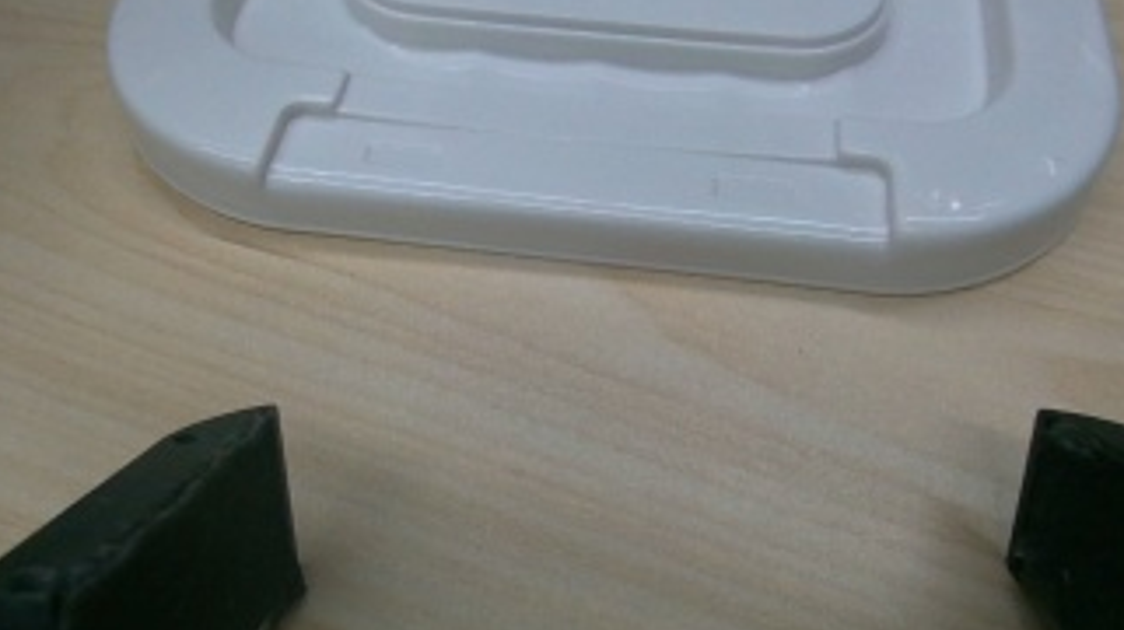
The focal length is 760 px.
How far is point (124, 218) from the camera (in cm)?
12.4
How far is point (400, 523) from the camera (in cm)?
10.0
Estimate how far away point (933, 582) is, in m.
0.097
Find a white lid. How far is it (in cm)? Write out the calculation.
Pixel: (800, 124)
Opposite edges: (138, 127), (1115, 127)
Apparent size = 1115 - 138 = 977 px
Physical size: about 15.0 cm
Distance from the camera = focal length * physical size / apparent size = 760 * 15.0 / 977 = 11.7 cm
